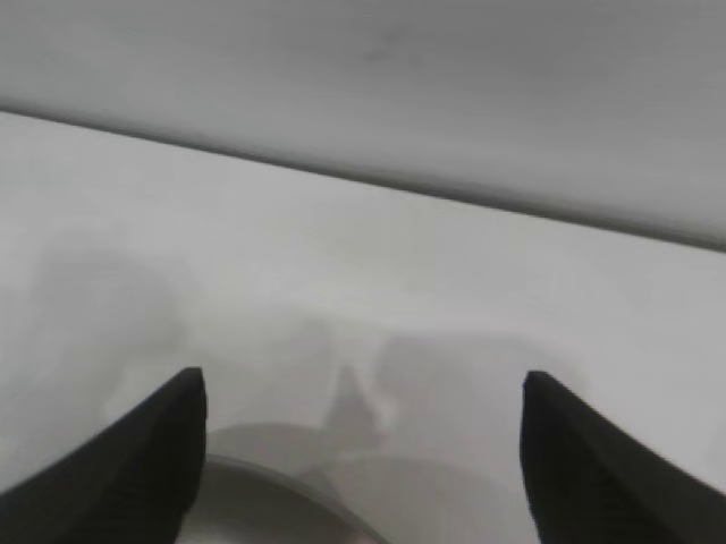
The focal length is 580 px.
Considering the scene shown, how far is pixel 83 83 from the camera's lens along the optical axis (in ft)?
1.275

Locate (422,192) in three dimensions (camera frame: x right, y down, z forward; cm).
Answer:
(3.5, -4.3, 36.6)

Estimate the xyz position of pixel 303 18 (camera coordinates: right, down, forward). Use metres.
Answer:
(-0.030, -0.114, 0.276)

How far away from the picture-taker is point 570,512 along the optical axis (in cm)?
9.8

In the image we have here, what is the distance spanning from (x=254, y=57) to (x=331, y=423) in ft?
0.649

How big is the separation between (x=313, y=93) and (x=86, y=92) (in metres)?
0.175

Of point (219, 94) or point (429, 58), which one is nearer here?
point (429, 58)

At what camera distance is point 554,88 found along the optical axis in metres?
0.268

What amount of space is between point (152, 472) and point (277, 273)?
0.790 feet

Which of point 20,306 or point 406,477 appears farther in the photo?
point 20,306

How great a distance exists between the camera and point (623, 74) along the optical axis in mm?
249

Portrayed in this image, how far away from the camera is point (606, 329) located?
29.1 centimetres

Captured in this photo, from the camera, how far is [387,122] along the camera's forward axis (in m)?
0.328

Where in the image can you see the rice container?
(284, 494)

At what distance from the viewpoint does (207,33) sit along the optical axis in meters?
0.308

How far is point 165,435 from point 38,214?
334 mm

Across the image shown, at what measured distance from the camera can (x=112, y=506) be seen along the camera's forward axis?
0.080m
